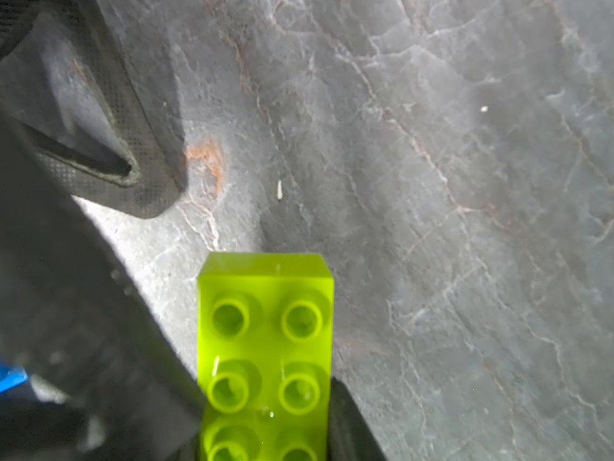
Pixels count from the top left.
**Question:** camera image wise should i go up or down to be aiming at the green brick @ 262,295
Reply in plain English.
**Answer:** In this camera frame, the fingers aim at the green brick @ 262,295 once they move up.

